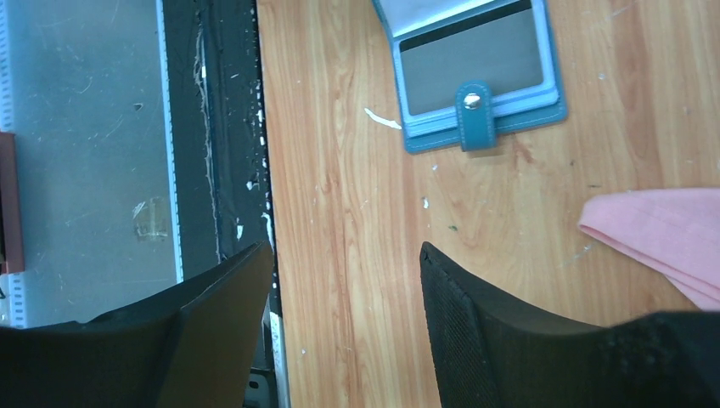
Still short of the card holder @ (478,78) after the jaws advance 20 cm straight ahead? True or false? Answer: false
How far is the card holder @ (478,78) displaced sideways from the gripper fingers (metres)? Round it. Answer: 0.08 right
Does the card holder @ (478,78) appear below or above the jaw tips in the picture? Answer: above
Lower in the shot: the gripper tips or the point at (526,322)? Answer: the point at (526,322)
